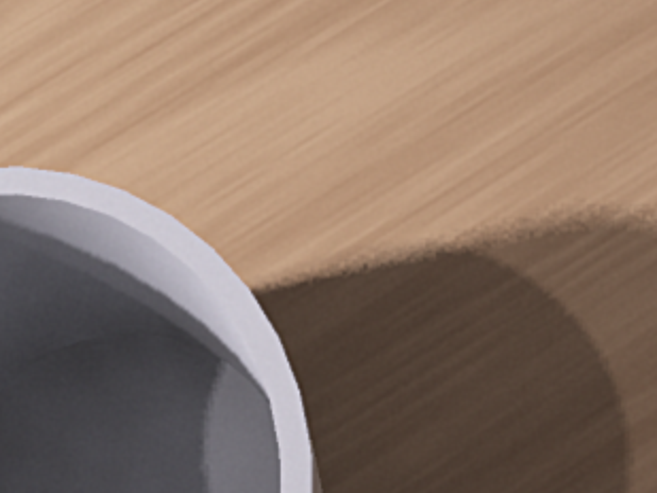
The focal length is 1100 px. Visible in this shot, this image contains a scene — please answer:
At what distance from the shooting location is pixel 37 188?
11.4 cm

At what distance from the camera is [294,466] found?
10.6 centimetres

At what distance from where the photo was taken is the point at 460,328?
0.631 ft

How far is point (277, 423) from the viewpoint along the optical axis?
10.7cm

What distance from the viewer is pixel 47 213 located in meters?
0.12

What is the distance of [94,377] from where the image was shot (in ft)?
0.61
